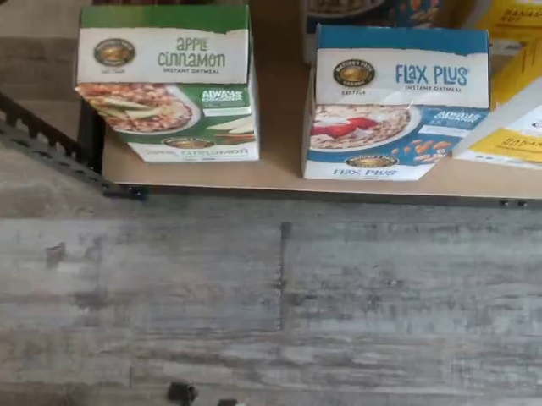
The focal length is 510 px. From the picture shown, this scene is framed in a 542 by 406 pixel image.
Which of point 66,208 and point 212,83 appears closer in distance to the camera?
point 212,83

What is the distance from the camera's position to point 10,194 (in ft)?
2.128

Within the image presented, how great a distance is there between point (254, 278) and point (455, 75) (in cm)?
35.4

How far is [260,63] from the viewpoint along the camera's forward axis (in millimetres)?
578

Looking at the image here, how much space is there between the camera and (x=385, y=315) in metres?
0.619

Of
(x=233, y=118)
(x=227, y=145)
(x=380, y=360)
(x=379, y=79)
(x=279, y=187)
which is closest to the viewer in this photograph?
(x=379, y=79)

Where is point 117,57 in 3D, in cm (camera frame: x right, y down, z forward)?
(-11.5, -11.1, 36.8)

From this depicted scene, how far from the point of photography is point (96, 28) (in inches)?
14.62

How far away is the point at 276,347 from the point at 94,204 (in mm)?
288

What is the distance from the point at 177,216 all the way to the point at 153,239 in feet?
0.133

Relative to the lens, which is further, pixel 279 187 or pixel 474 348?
pixel 474 348

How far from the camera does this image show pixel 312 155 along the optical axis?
0.465 m

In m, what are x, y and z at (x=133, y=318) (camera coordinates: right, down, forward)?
(-0.177, 0.129, 0.625)

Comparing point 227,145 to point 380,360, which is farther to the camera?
point 380,360

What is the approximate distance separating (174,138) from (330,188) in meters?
0.185

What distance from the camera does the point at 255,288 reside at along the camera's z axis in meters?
0.626

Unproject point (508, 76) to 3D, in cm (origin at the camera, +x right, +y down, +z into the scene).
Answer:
(19.3, -11.4, 43.1)

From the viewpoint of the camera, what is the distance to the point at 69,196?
0.646 m

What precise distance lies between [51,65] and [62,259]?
25.4cm

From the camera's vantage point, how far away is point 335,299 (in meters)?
0.623

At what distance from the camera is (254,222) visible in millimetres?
637

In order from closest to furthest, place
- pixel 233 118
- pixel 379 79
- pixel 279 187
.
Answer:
1. pixel 379 79
2. pixel 233 118
3. pixel 279 187

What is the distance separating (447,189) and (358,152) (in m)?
0.157
